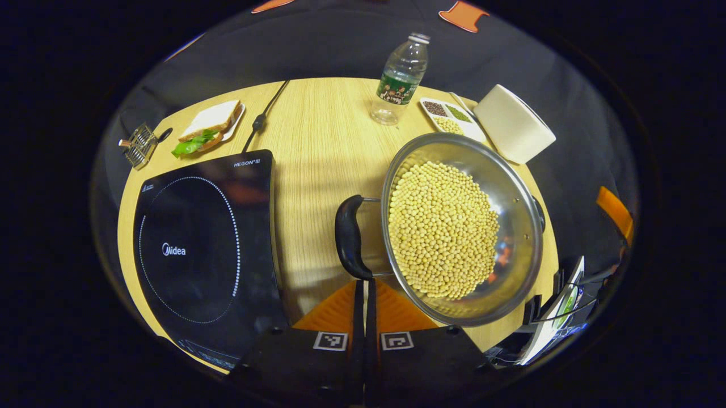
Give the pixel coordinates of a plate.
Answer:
(234, 126)

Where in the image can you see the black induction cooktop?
(193, 250)

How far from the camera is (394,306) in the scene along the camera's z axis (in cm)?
9.8

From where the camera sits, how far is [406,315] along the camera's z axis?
8.7 cm

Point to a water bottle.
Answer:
[400,79]

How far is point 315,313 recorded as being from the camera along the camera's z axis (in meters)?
0.089

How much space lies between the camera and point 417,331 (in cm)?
6.5

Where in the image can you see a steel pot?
(513, 198)

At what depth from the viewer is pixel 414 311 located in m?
0.090

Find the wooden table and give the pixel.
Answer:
[323, 141]

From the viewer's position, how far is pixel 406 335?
0.205ft

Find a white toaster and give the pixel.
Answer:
(513, 124)

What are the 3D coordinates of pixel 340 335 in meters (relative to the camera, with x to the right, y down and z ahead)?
(-0.011, 0.070, 0.064)

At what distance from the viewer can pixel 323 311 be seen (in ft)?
0.299

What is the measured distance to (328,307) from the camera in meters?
0.096
